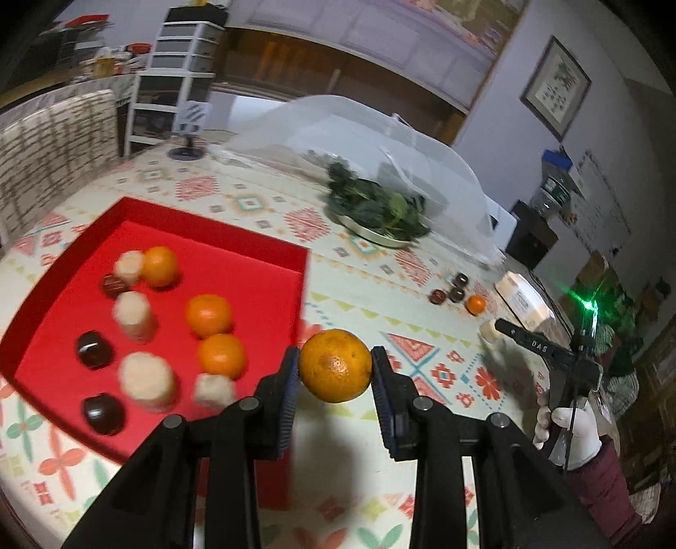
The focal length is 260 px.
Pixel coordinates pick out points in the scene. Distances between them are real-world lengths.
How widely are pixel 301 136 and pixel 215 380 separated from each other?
20.19 inches

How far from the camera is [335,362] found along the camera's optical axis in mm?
100

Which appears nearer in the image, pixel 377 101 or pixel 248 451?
pixel 248 451

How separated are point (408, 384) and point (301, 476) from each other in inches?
4.59

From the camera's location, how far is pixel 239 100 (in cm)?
72.2

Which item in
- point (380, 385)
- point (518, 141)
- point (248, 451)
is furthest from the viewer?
point (518, 141)

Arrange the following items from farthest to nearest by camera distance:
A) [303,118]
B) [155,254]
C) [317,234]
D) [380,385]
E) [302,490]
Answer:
[303,118] → [317,234] → [155,254] → [302,490] → [380,385]

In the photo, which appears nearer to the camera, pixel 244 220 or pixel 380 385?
pixel 380 385

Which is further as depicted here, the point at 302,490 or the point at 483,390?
the point at 483,390

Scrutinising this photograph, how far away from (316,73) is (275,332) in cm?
157.2

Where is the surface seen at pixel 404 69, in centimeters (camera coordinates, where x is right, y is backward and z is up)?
(36.8, -99.6, 116.4)

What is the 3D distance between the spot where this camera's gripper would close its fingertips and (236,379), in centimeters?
9.0

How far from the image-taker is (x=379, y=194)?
0.40m

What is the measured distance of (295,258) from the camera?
27.1cm

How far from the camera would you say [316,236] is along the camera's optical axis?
360mm

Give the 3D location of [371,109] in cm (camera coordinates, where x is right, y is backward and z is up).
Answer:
(8.2, -49.9, 41.2)

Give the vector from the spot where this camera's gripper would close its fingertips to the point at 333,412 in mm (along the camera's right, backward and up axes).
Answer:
(-2, -56, -64)

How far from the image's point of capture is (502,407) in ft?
0.84

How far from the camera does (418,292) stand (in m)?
0.36

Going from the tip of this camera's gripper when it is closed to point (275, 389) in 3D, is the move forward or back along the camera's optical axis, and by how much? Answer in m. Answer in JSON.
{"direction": "back", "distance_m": 0.044}

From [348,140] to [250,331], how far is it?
507mm

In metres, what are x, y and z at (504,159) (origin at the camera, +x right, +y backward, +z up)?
(1.089, -1.269, 0.818)

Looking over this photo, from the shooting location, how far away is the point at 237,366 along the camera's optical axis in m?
0.16

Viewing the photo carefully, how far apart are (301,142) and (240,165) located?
0.14m

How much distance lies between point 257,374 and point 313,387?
98 mm

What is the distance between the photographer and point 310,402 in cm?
18.6

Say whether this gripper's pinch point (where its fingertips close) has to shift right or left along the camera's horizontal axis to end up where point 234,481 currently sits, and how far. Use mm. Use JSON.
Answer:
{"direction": "left", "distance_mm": 24}
